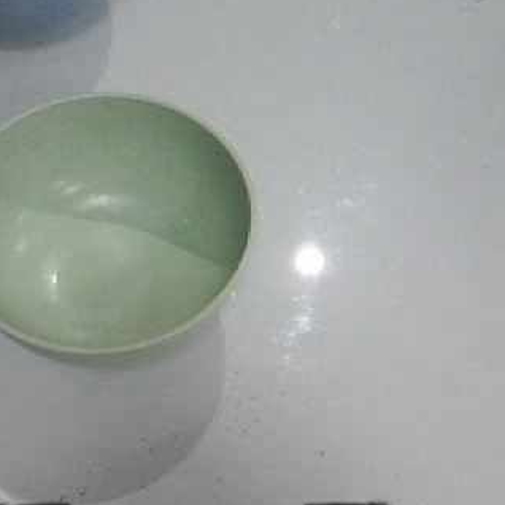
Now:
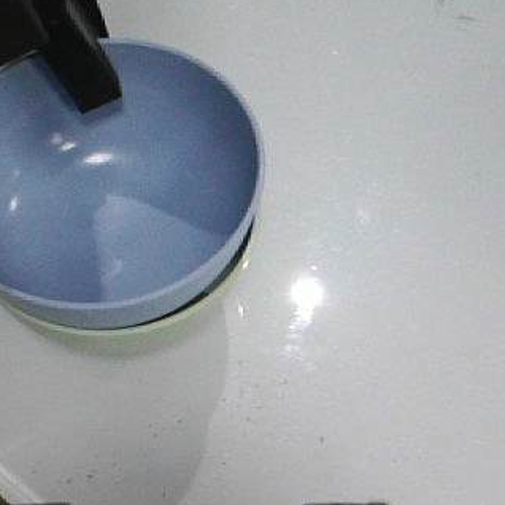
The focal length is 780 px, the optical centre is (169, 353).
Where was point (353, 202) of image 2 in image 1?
[355, 200]
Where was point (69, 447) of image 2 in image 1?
[60, 463]
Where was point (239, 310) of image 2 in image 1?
[236, 317]
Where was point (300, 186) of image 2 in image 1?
[300, 183]
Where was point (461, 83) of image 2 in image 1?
[468, 70]
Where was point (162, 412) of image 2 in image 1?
[157, 425]
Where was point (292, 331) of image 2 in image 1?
[291, 338]
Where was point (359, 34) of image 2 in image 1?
[362, 17]
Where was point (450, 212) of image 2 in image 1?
[456, 209]
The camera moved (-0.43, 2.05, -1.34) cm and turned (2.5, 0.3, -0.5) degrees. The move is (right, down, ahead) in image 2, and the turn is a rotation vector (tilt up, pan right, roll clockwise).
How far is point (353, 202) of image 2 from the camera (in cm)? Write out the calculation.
In image 1: (355, 200)
Lens distortion: small
Without the rotation = (355, 200) rotated by (-2.5, -0.3, 0.5) degrees = (350, 237)
Parallax in y = 237 - 202 = 35 px
Pixels from centre = 237 - 353 = -116 px
Depth = (focal length * move down - pixels from centre * move ahead) / parallax = (780 * 2.05 - (-116) * (-1.34)) / 35 = (1599 - 155.44) / 35 = 1443.56 / 35 = 41.2 cm
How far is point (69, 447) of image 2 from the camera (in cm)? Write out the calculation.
In image 1: (60, 463)
Lens distortion: small
Without the rotation = (60, 463) rotated by (-2.5, -0.3, 0.5) degrees = (54, 497)
Parallax in y = 497 - 447 = 50 px
Pixels from centre = 497 - 353 = 144 px
Depth = (focal length * move down - pixels from centre * move ahead) / parallax = (780 * 2.05 - 144 * (-1.34)) / 50 = (1599 - (-192.96)) / 50 = 1791.96 / 50 = 35.8 cm
